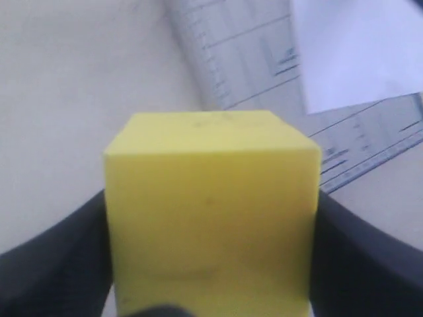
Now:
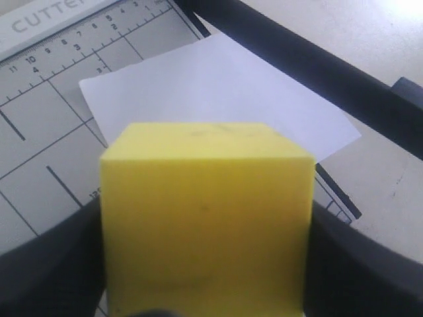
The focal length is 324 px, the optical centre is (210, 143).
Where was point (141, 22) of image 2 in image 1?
out of view
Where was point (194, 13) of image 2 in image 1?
out of view
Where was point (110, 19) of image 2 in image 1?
out of view
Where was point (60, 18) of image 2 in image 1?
out of view
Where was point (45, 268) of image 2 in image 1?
on the gripper
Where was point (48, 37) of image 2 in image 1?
out of view
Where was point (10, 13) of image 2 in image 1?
out of view
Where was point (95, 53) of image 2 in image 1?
out of view
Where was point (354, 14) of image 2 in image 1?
out of view
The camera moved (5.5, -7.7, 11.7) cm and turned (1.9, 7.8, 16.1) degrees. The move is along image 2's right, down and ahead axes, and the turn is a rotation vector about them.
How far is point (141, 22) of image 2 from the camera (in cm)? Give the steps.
In image 1: out of view, so can't triangulate
Depth ≈ 19.8 cm
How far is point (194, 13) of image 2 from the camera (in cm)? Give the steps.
In image 1: out of view, so can't triangulate
Depth ≈ 20.8 cm
